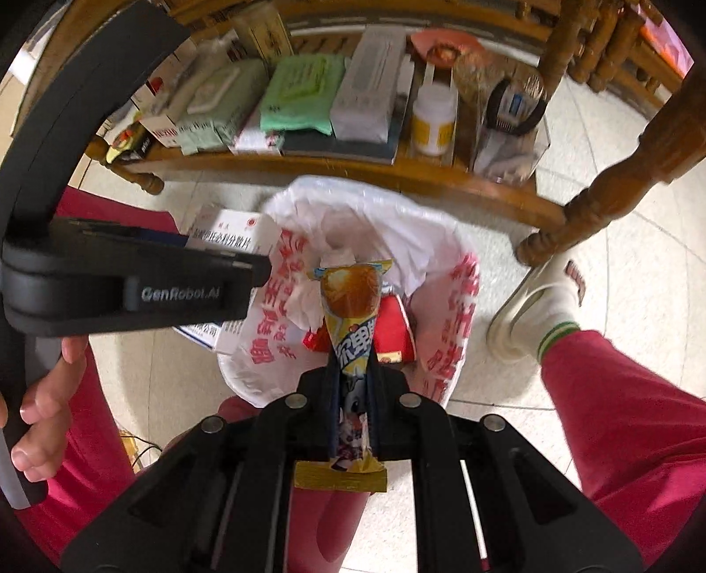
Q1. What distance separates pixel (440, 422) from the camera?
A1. Maybe 65 millimetres.

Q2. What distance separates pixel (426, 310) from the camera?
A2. Maybe 346 millimetres.

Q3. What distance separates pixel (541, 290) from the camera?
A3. Maybe 367 millimetres.

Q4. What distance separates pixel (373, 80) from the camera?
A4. Maybe 259 millimetres.

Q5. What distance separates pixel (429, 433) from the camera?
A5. Maybe 61 millimetres.

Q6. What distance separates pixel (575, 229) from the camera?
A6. Maybe 254 millimetres.

